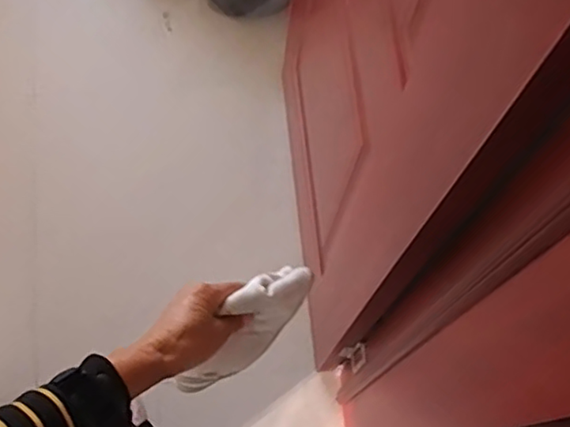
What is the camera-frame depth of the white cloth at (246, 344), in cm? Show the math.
Edge pixels: (291, 266), (189, 393)
True size across the view ≈ 15.4 cm
Apparent size = √((291 − 189)² + (393 − 266)²) = 163 px
Focal length ≈ 630 px
Distance from the camera = focal length × true size ÷ apparent size = 630 × 15.4 ÷ 163 = 59.5 cm
